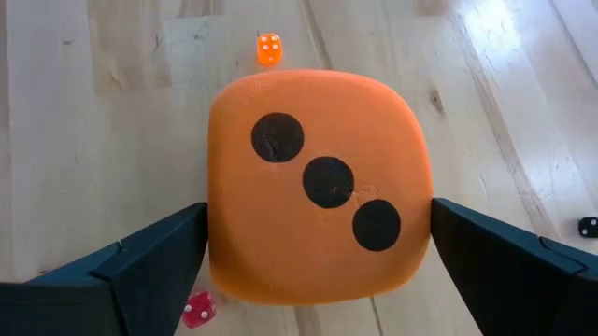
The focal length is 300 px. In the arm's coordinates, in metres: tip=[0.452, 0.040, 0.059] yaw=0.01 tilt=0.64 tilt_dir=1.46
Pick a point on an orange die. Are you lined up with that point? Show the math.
Orange die: at (318, 187)
Where the gripper would land if lowered straight down: (327, 217)
Error right in the picture ≈ -0.005 m
Error up in the picture ≈ 0.009 m
Picture right, in the arm's axes = (cos(yaw), sin(yaw)) = (cos(0.01), sin(0.01)) = (1.000, 0.010)
Picture up, in the arm's axes = (-sin(yaw), cos(yaw)) = (-0.010, 1.000)
Move = error right × picture right + error up × picture up = -0.005 × (1.000, 0.010) + 0.009 × (-0.010, 1.000) = (-0.005, 0.009) m
Goal = tip + move = (0.452, 0.040) + (-0.005, 0.009) = (0.447, 0.049) m
Distance to move = √((-0.005)² + 0.009²) = 0.010 m
Lined up (within 0.02 m)? 0.010 < 0.02, so yes
